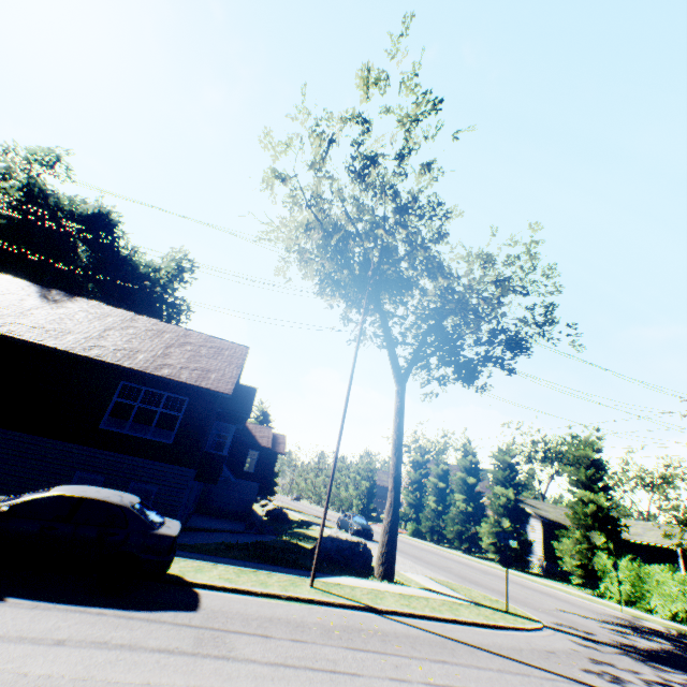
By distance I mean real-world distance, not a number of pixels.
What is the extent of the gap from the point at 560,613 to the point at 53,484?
837 inches

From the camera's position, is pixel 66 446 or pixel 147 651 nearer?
pixel 147 651

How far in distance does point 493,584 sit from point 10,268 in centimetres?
4492

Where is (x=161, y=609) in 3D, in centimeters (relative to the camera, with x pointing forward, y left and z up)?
(661, 350, -511)

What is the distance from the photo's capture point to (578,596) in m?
20.4

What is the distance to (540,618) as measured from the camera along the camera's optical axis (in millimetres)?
12617

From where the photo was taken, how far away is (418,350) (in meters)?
18.6

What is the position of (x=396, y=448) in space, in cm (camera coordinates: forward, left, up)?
(1584, -245, -483)

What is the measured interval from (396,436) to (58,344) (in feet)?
50.6

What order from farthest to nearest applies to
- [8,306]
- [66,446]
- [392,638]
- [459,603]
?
[8,306]
[66,446]
[459,603]
[392,638]

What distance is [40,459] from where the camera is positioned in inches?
521

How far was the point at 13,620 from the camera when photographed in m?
5.09

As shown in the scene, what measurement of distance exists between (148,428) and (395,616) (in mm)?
35049

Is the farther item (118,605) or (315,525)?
(315,525)

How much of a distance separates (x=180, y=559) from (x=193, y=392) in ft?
24.4

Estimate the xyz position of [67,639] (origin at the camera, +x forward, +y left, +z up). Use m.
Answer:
(4.91, 3.95, -4.23)

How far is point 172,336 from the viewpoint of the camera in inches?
778

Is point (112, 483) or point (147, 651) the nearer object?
point (147, 651)

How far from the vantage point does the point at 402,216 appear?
13.6 m

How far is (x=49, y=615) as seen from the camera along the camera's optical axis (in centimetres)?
546

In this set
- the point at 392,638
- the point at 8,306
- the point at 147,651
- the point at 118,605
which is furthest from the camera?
the point at 8,306

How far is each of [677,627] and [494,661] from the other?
1735 centimetres

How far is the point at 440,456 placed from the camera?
44.0 meters
